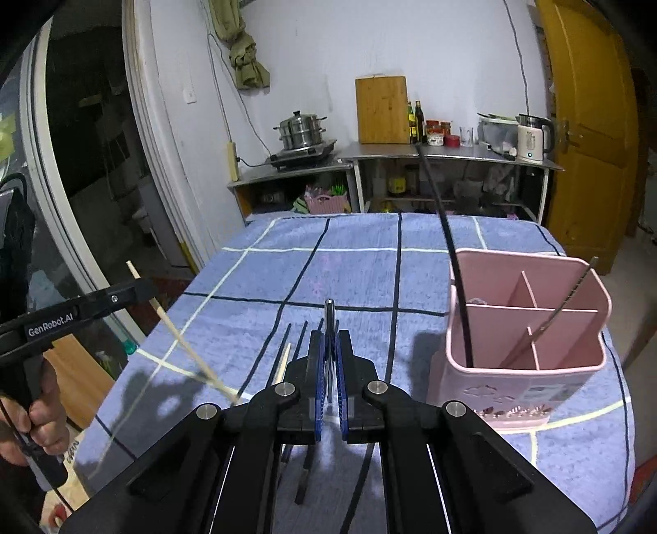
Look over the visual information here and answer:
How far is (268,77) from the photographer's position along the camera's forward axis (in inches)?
49.97

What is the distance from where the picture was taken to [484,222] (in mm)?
455

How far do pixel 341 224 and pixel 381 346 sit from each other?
330 millimetres

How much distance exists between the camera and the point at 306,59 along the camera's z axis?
115.3cm

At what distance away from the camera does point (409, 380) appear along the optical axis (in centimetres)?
24.3

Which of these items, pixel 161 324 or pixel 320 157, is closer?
pixel 161 324

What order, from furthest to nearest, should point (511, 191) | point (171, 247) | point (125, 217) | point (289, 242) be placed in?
point (125, 217)
point (171, 247)
point (511, 191)
point (289, 242)

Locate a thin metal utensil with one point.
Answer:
[329, 318]

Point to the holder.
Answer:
(526, 370)

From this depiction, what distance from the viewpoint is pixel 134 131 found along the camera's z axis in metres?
1.777

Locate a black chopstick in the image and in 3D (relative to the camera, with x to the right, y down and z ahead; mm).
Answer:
[452,255], at (80, -13, 146)

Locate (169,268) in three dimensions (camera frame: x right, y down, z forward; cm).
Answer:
(-146.0, -7.9, 204.0)

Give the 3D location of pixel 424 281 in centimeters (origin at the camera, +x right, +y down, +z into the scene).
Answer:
(14.6, 0.8, 35.8)

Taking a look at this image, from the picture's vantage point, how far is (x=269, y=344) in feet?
1.055

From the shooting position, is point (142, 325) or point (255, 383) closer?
point (255, 383)

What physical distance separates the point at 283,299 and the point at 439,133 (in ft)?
4.454

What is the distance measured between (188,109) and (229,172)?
0.468 meters

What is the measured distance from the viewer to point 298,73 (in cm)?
122.9

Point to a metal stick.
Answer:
[554, 316]

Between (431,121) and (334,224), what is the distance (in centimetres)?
117.3

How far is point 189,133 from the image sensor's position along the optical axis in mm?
995
